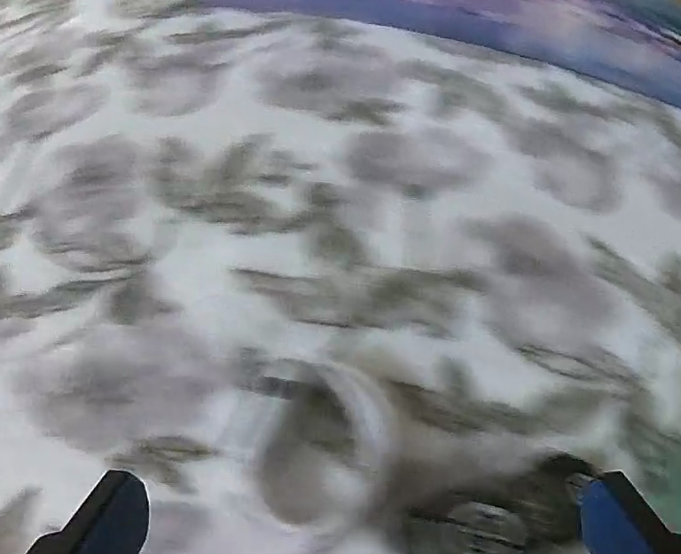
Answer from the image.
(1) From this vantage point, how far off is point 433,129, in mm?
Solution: 261
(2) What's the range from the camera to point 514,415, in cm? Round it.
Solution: 19
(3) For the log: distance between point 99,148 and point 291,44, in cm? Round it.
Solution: 12
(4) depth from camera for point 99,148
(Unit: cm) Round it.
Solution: 26
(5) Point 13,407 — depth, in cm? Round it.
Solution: 18
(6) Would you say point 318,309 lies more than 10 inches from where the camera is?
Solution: No
